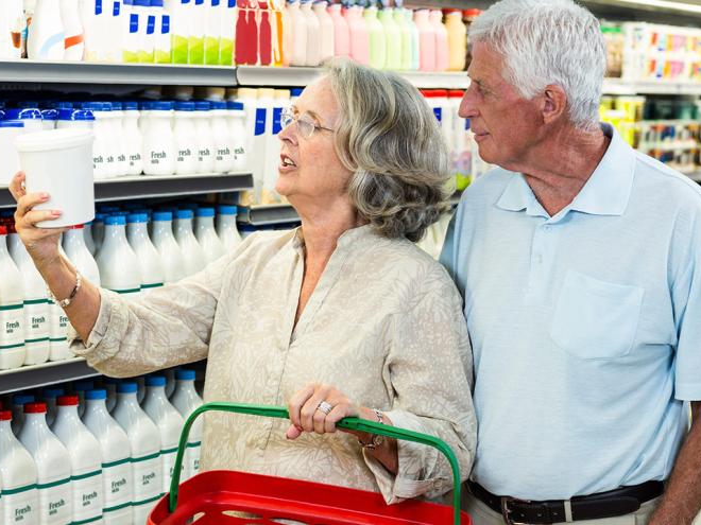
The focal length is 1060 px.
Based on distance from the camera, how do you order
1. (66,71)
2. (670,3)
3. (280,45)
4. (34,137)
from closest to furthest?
(34,137) → (66,71) → (280,45) → (670,3)

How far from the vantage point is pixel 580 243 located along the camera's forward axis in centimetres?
190

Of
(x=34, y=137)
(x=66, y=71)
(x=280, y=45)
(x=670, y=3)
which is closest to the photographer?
(x=34, y=137)

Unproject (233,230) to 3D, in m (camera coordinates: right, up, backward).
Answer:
(-0.36, 0.10, -3.28)

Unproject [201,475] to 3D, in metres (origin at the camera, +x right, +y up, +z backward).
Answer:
(-0.24, -0.34, -1.70)

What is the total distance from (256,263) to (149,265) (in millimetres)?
1079

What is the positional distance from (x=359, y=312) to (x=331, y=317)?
0.05 meters

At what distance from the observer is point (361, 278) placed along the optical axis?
189 centimetres

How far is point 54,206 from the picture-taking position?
1692mm

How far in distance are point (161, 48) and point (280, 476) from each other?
62.2 inches

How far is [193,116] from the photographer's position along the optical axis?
309 cm

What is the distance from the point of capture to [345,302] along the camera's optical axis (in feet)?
6.12

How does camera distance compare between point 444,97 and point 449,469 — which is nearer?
point 449,469

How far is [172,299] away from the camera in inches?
78.9

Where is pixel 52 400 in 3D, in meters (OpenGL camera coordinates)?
(-0.84, -0.39, -3.02)

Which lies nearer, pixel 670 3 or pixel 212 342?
pixel 212 342

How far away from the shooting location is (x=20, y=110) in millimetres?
2689

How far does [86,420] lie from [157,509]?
1.50 metres

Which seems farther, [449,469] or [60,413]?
[60,413]

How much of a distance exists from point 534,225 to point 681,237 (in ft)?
0.85

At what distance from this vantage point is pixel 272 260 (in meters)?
2.02

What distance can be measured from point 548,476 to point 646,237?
18.2 inches

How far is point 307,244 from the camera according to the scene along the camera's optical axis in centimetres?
201
